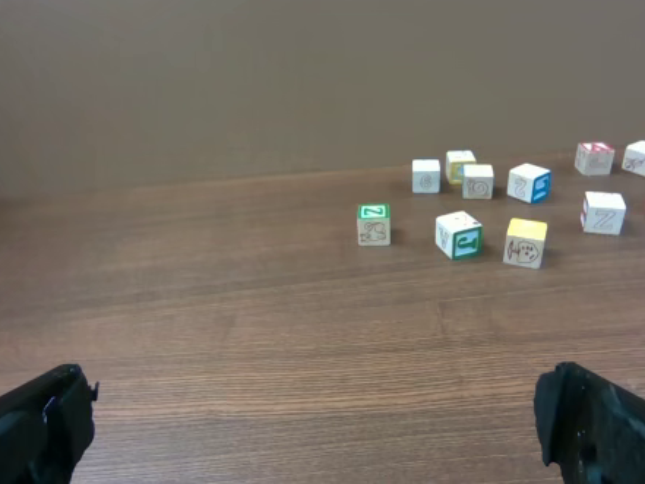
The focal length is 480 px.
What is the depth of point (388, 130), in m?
0.602
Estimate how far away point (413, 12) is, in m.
0.531
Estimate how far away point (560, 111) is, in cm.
58.6
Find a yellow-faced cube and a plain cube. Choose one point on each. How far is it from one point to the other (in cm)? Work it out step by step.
Yellow-faced cube: at (527, 234), depth ≈ 39.7 cm
Plain cube: at (458, 228), depth ≈ 41.6 cm
Offset in the image plane ≈ 5.3 cm
Depth offset = 41.6 − 39.7 = 1.9 cm
Distance = √(offset in the image plane² + depth offset²) = √(5.3² + 1.9²) = 5.6 cm
